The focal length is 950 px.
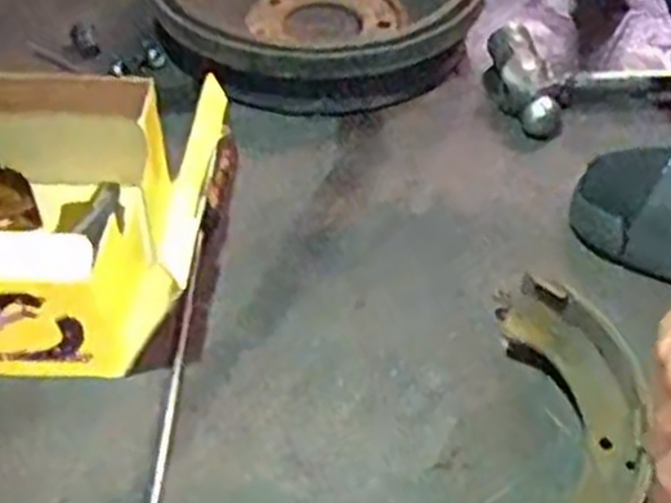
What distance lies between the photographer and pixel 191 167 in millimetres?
615

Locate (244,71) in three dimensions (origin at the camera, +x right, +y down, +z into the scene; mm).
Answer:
(-72, -144, 772)

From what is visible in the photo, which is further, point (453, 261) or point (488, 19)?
point (488, 19)

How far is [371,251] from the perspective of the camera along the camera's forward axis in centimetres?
69.5

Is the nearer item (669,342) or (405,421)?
(669,342)

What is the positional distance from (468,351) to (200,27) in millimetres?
342

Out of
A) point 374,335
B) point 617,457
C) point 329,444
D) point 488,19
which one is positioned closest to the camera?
point 617,457

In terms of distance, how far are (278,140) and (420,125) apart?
0.119 meters

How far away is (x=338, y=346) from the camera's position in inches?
24.59

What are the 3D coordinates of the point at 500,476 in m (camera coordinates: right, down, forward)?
(0.096, 0.132, 0.551)

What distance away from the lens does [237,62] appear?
29.97 inches

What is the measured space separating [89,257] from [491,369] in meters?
0.257

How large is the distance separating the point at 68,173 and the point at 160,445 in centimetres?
25.4

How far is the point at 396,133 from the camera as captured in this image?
79.0 centimetres

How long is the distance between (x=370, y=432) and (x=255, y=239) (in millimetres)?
189

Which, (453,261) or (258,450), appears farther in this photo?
(453,261)

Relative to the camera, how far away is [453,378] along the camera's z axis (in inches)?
24.00

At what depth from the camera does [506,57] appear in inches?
31.68

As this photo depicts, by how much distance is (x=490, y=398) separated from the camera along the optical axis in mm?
598

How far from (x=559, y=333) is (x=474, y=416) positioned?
0.243 feet

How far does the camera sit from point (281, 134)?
784 mm

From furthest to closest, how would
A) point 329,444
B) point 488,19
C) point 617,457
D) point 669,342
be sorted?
point 488,19 > point 329,444 > point 617,457 > point 669,342

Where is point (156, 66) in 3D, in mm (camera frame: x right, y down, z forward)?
(-154, -162, 848)
